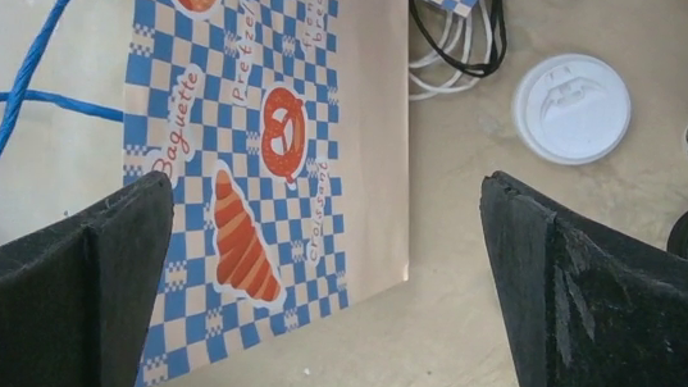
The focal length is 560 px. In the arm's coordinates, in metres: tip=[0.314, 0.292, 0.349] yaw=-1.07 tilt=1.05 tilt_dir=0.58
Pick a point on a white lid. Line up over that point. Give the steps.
White lid: at (572, 100)
Where the gripper would land: (382, 199)
Error right in the image ≈ 0.149 m
Error up in the image ≈ 0.078 m
Image right, in the arm's axes = (cos(yaw), sin(yaw)) = (cos(-1.07), sin(-1.07)) = (0.480, -0.877)
Image up, in the arm's axes = (-sin(yaw), cos(yaw)) = (0.877, 0.480)
Move = error right × image right + error up × image up = 0.149 × (0.480, -0.877) + 0.078 × (0.877, 0.480) = (0.140, -0.093) m
New position = tip + move = (0.314, 0.292) + (0.140, -0.093) = (0.454, 0.199) m
Length of the move = √(0.140² + (-0.093)²) = 0.168 m
Lined up to begin with (within 0.02 m)? 0.168 ≥ 0.02, so no
